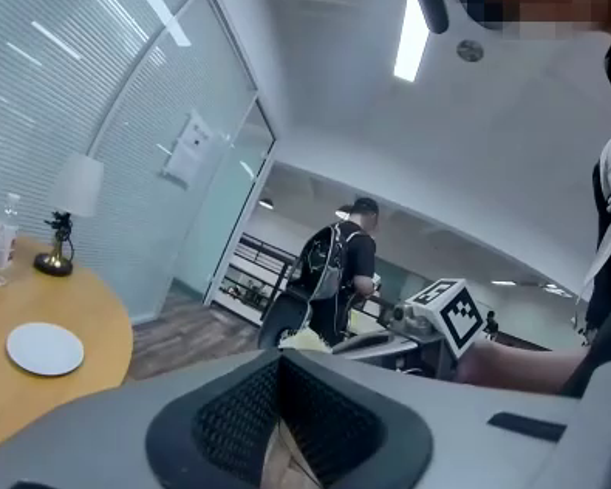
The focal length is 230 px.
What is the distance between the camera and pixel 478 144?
7.546ft

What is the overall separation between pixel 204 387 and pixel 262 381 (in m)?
0.028

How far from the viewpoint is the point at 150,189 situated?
1291 millimetres

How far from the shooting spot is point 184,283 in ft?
7.383

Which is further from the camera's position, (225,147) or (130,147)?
(225,147)

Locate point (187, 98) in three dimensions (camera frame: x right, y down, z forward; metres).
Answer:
(-0.758, -0.973, 1.253)

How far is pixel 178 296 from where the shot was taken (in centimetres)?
243.9

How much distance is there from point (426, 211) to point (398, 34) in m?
1.944

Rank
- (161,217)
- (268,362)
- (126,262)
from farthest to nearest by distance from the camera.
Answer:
(161,217)
(126,262)
(268,362)

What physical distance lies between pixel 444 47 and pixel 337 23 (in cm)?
96.1

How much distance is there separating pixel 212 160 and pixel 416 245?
3696mm

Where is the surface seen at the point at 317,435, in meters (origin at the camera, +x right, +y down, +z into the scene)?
(0.007, 0.078, 0.081)

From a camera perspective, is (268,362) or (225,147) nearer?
(268,362)

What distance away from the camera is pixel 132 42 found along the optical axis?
0.721 metres

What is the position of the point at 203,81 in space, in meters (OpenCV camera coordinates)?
(-0.682, -1.136, 1.299)

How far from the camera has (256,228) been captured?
4435mm

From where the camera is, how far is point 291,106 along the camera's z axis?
9.132 ft

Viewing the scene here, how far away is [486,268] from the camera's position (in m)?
3.878

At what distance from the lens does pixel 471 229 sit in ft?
8.827

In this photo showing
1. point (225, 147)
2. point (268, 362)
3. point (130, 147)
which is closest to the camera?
point (268, 362)

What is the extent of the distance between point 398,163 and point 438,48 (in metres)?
1.435

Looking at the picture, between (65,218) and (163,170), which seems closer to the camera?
(65,218)

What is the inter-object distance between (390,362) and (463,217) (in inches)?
125.17
